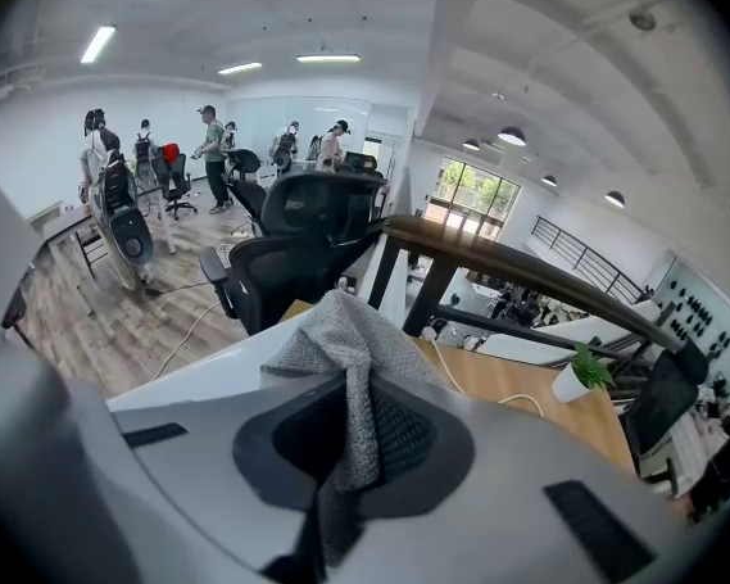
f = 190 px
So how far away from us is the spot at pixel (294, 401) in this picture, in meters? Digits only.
0.071

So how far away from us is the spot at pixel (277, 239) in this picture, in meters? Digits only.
0.405

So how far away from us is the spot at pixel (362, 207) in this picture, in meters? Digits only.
0.436

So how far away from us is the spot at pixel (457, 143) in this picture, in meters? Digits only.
4.225

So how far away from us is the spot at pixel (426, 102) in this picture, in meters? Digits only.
2.178

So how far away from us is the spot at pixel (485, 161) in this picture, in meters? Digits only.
4.386

